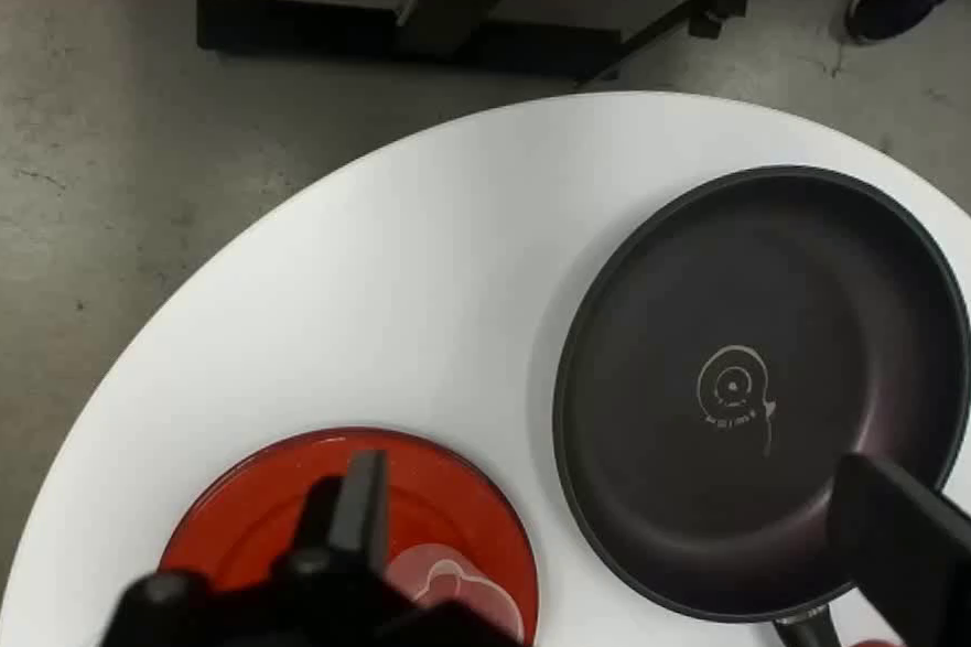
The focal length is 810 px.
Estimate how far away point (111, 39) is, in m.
1.152
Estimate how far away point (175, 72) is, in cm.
117.6
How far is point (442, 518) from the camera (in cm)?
54.7
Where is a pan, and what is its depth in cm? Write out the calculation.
Location: (768, 351)
Edge pixels: (638, 590), (884, 194)
Apparent size = sqrt((884 - 638)**2 + (590 - 194)**2) = 466 px
Physical size ~ 31.0 cm
Depth = focal length * physical size / apparent size = 810 * 31.0 / 466 = 53.9 cm
